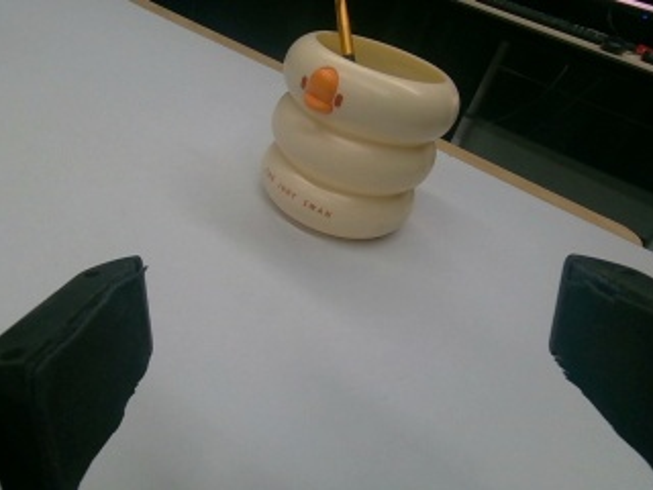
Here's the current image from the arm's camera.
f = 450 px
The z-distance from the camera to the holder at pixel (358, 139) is 23.5 cm.
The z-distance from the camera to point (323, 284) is 24.0 cm.
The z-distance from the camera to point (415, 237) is 30.6 cm.
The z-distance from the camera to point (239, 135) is 35.4 cm.
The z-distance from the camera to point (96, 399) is 6.8 cm.
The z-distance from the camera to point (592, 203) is 163.3 cm.
